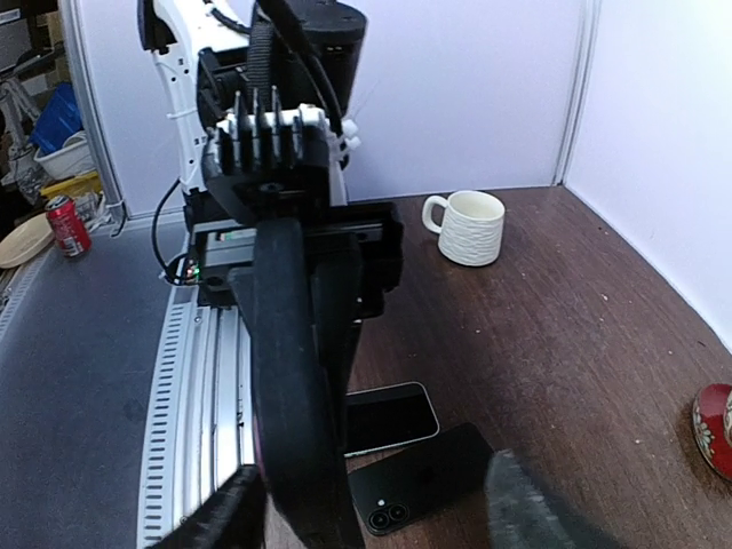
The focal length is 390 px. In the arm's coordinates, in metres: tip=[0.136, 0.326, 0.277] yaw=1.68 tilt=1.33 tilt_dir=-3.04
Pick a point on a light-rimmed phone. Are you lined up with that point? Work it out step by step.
Light-rimmed phone: pixel (389, 418)
Going straight down, the gripper lands: below the picture
Gap right in the picture ≈ 0.017 m
Gap up in the picture ≈ 0.175 m
Picture right, in the arm's axes = (cos(yaw), sin(yaw)) = (cos(1.68), sin(1.68)) = (-0.109, 0.994)
Picture up, in the arm's axes = (-sin(yaw), cos(yaw)) = (-0.994, -0.109)
Move = gap right × picture right + gap up × picture up = 0.017 × (-0.109, 0.994) + 0.175 × (-0.994, -0.109) = (-0.176, -0.002) m
Goal = tip + move = (0.136, 0.326) + (-0.176, -0.002) = (-0.040, 0.324) m
Distance to move = √((-0.176)² + (-0.002)²) = 0.176 m
Lined up (within 0.02 m)? 0.176 ≥ 0.02, so no
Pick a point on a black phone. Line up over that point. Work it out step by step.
Black phone: pixel (429, 482)
Going straight down, the gripper lands: below the picture
Gap right in the picture ≈ 0.053 m
Gap up in the picture ≈ 0.101 m
Picture right, in the arm's axes = (cos(yaw), sin(yaw)) = (cos(1.68), sin(1.68)) = (-0.109, 0.994)
Picture up, in the arm's axes = (-sin(yaw), cos(yaw)) = (-0.994, -0.109)
Move = gap right × picture right + gap up × picture up = 0.053 × (-0.109, 0.994) + 0.101 × (-0.994, -0.109) = (-0.106, 0.042) m
Goal = tip + move = (0.136, 0.326) + (-0.106, 0.042) = (0.030, 0.368) m
Distance to move = √((-0.106)² + 0.042²) = 0.114 m
Lined up before the move (within 0.02 m)? 0.114 ≥ 0.02, so no
